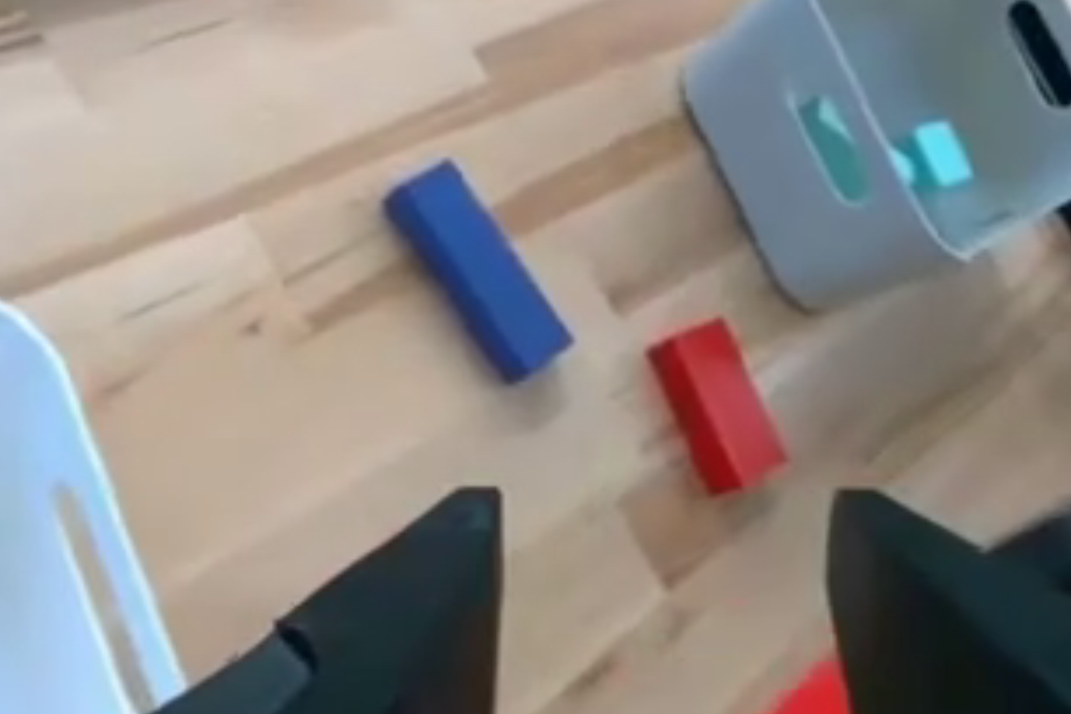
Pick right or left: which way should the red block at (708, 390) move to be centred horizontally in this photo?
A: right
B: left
B
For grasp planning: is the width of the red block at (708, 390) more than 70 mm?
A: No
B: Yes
A
